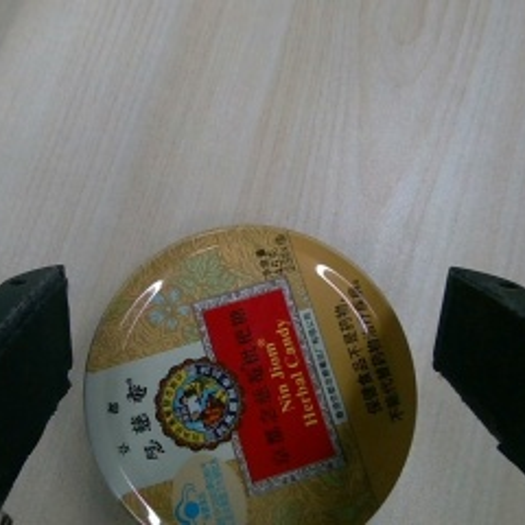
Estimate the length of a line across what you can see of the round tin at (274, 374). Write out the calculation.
True size ≈ 6.9 cm
Edge pixels: (86, 372), (414, 376)
Apparent size = sqrt((414 - 86)^2 + (376 - 372)^2) = 328 px
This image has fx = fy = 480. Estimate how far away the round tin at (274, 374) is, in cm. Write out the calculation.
Distance from the camera = focal length * true size / apparent size = 480 * 6.9 / 328 = 10.1 cm
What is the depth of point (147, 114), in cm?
13.4
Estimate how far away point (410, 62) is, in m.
0.141
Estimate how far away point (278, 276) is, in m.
0.103
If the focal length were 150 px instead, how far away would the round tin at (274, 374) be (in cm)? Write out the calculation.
Distance from the camera = focal length * true size / apparent size = 150 * 6.9 / 328 = 3.2 cm
